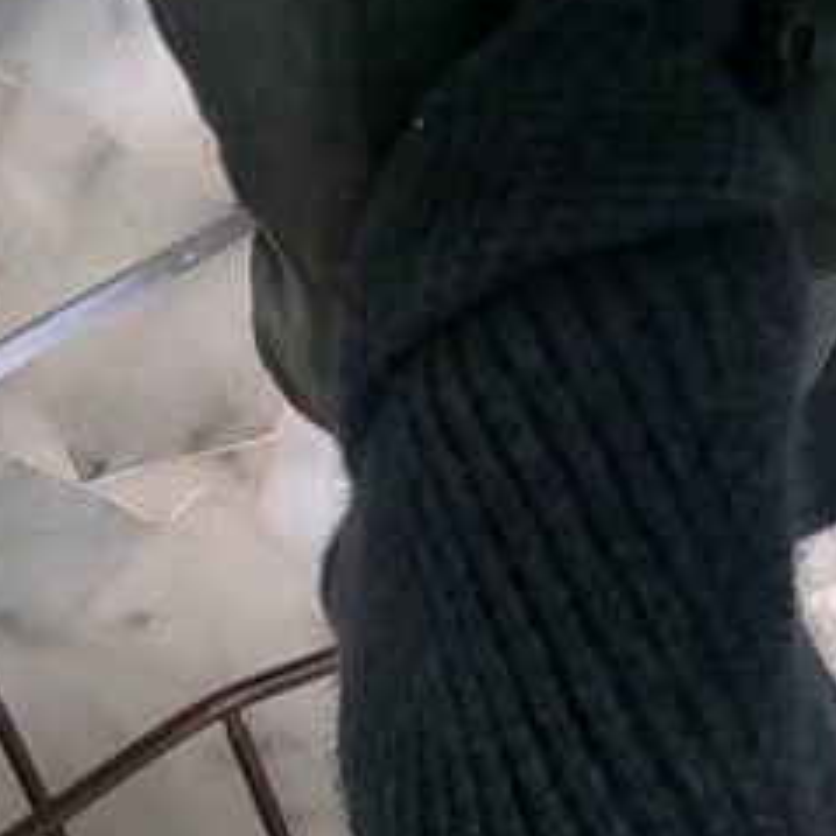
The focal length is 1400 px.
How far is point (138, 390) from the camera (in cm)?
106.1
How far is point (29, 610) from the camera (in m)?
1.199
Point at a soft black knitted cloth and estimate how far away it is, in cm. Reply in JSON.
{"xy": [606, 813], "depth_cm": 5.0}
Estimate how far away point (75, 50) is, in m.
0.940
